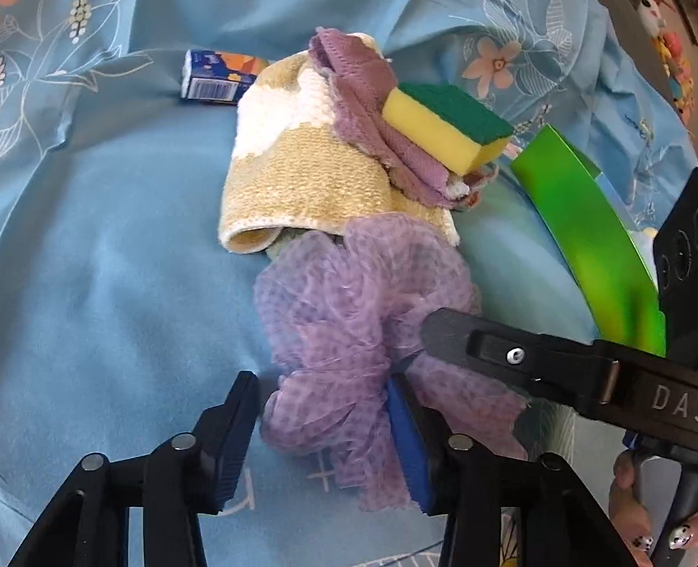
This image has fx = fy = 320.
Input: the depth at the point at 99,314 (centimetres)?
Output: About 10.6 centimetres
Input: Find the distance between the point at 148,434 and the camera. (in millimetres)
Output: About 92 millimetres
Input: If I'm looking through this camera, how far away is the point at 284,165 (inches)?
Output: About 5.1 inches
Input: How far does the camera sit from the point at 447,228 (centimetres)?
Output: About 18.0 centimetres
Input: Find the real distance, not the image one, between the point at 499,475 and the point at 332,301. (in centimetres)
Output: About 7.7 centimetres
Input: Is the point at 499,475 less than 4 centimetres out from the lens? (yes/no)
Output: No
